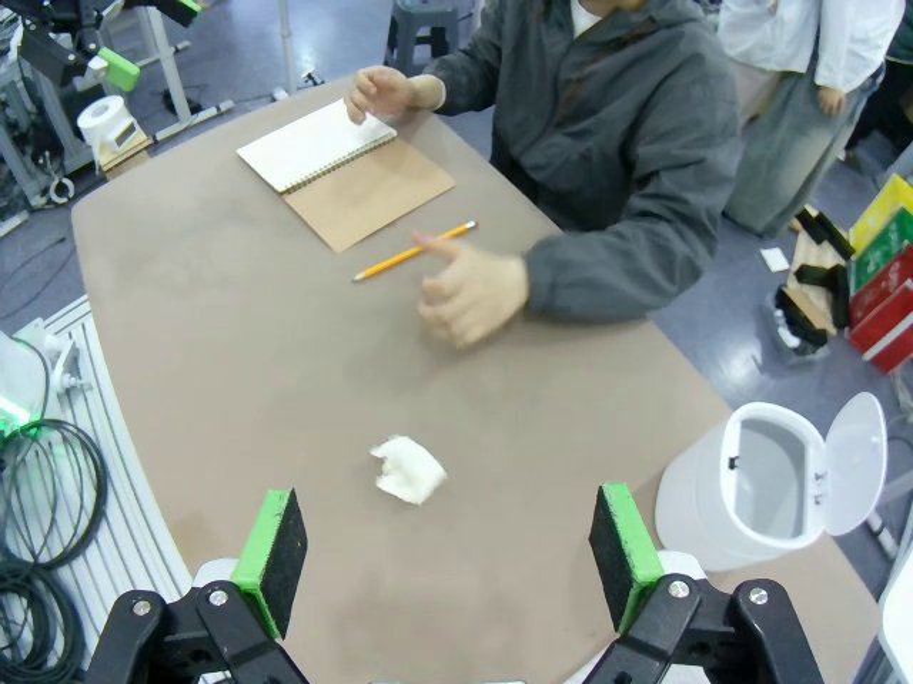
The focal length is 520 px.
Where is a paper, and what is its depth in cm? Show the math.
Pixel: (414, 473)
Edges: (380, 446), (428, 495)
Apparent span = √((428 - 380)² + (495 - 446)²) = 69 px
True span ≈ 6.7 cm
Depth = focal length · true span / apparent span = 520 · 6.7 / 69 = 50.5 cm
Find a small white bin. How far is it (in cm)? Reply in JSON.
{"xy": [762, 485], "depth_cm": 47.9}
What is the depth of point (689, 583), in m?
0.088
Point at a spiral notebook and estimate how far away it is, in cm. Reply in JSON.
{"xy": [347, 177], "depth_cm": 69.9}
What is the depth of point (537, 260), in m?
0.547
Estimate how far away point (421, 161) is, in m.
0.727
